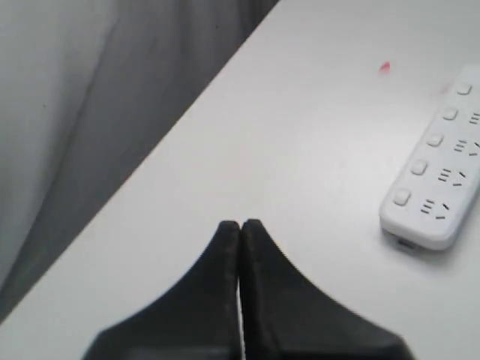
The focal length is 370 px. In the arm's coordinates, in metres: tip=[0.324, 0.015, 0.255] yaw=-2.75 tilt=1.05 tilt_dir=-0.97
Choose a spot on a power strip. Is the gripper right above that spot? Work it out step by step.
Power strip: at (438, 172)
Where the gripper would land: below the picture
Error right in the picture: about 0.129 m
Error up in the picture: about 0.188 m
Picture right, in the arm's axes = (cos(yaw), sin(yaw)) = (cos(-2.75), sin(-2.75)) = (-0.924, -0.382)
Picture up, in the arm's axes = (-sin(yaw), cos(yaw)) = (0.382, -0.924)
Move = error right * picture right + error up * picture up = 0.129 * (-0.924, -0.382) + 0.188 * (0.382, -0.924) = (-0.047, -0.223) m
Goal = tip + move = (0.324, 0.015) + (-0.047, -0.223) = (0.277, -0.208) m
Length of the move = sqrt((-0.047)^2 + (-0.223)^2) = 0.228 m
Lined up (within 0.02 m)? 0.228 >= 0.02, so no
